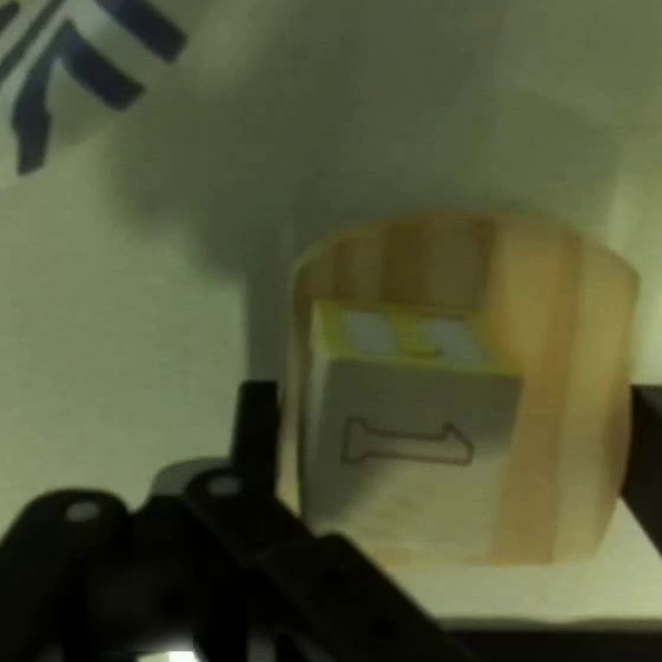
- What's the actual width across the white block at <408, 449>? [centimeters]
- 3.1 centimeters.
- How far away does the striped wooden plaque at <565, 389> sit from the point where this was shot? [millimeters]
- 157 millimeters.
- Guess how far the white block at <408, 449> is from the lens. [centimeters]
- 13.1 centimeters.
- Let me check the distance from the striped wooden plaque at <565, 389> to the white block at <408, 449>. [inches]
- 1.7 inches.
